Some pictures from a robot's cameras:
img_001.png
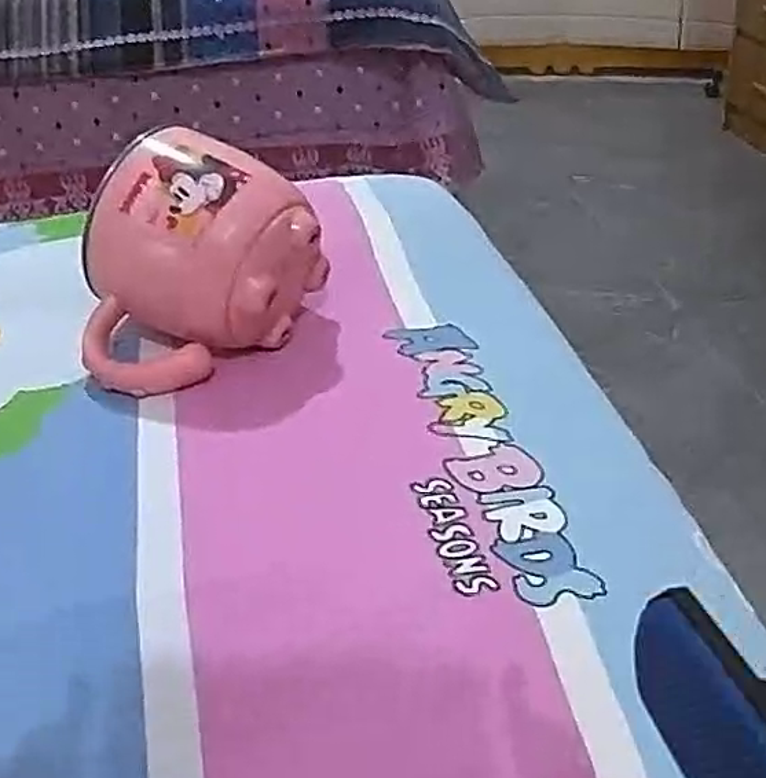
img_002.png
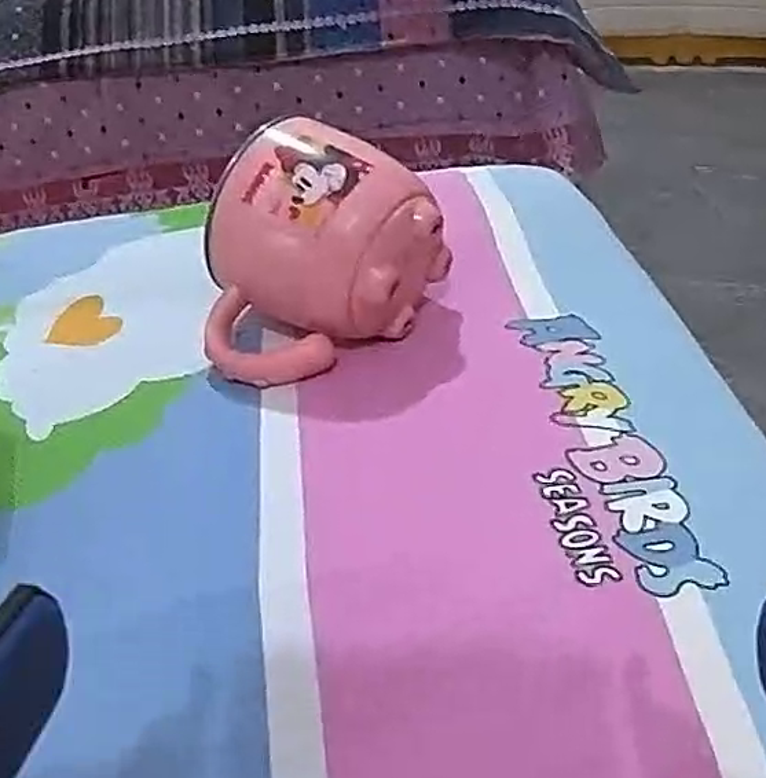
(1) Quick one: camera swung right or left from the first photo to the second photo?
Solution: Left.
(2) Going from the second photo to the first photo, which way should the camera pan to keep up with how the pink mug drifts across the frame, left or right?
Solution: Left.
